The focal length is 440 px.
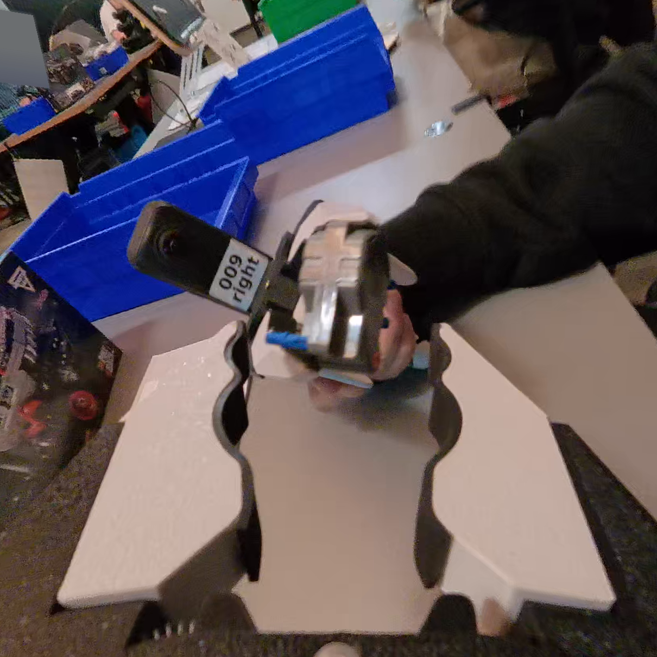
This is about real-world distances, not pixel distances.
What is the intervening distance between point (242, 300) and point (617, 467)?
0.243 meters

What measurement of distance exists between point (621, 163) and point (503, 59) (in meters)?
0.905

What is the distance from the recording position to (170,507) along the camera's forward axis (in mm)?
72

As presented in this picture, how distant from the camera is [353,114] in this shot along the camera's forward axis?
700 mm

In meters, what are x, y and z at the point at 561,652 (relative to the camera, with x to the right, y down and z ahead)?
(0.029, 0.041, 0.050)

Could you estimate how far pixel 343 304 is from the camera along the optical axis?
15.2 cm

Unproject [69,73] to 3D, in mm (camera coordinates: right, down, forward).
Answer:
(-1624, -1576, 2996)

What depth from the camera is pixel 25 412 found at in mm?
340

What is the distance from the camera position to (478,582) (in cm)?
6.2

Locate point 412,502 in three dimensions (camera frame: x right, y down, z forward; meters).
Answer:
(0.049, 0.102, 0.241)

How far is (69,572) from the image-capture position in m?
0.062

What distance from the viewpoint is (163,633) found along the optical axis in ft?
0.198

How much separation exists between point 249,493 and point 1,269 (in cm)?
41.4

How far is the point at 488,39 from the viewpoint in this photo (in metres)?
1.039

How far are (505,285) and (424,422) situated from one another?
12.6cm

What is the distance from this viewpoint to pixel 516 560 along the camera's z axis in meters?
0.062
